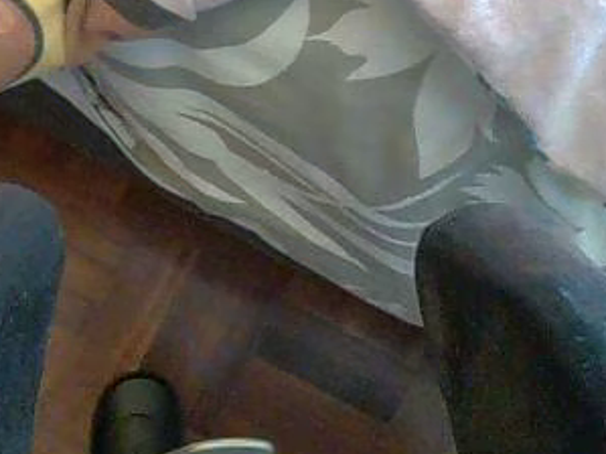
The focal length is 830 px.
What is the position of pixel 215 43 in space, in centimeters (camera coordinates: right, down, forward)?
(-2.9, -6.1, 26.5)

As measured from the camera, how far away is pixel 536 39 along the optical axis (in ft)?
0.696

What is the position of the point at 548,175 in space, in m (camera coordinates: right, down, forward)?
(0.075, -0.016, 0.266)

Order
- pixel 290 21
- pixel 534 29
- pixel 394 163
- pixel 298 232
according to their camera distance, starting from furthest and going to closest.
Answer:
pixel 298 232, pixel 394 163, pixel 290 21, pixel 534 29

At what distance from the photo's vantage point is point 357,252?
377 mm

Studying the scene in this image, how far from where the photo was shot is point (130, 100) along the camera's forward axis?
325 mm

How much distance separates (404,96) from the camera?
0.259 metres

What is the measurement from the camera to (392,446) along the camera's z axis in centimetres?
67.3

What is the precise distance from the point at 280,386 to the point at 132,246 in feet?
0.531

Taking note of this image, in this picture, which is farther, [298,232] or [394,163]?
[298,232]

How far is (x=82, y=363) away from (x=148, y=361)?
0.052 meters

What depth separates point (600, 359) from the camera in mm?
72

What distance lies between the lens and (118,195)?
633 mm

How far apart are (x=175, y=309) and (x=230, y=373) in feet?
0.220

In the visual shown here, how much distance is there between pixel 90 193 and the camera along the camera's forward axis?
24.72 inches

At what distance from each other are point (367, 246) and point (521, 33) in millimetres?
168

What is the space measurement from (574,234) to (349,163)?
0.080 m

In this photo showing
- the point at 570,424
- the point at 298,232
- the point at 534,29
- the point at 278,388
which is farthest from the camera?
the point at 278,388

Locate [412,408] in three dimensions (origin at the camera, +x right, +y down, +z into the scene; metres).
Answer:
(0.085, 0.145, 0.679)

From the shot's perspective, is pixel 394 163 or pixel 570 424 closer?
pixel 570 424

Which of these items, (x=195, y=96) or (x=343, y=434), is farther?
(x=343, y=434)

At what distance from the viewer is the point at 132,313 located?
0.633 metres

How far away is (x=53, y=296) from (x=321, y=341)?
1.907ft
